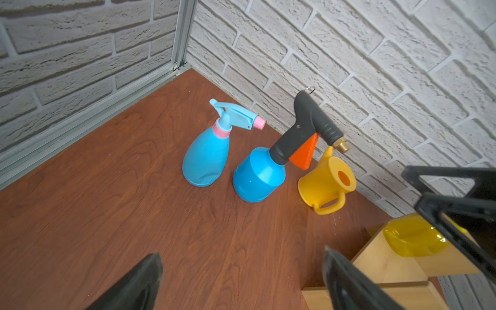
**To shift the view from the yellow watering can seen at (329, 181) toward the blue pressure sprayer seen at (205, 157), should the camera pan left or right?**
left

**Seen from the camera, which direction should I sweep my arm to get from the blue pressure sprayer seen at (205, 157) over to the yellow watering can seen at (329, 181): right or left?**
right

